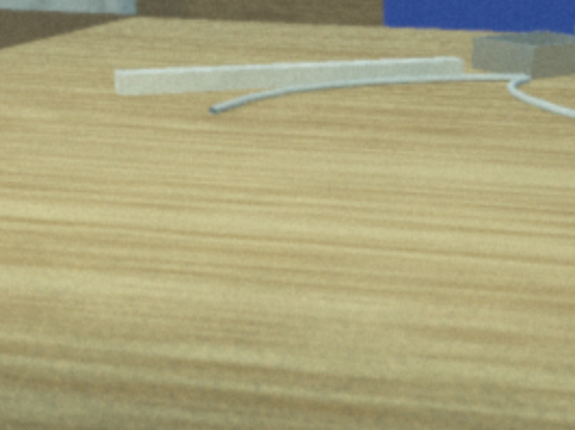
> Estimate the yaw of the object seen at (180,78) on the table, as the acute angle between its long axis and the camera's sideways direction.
18 degrees
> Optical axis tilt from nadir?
72 degrees
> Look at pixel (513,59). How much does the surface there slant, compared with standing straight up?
0 degrees
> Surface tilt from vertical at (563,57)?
0 degrees
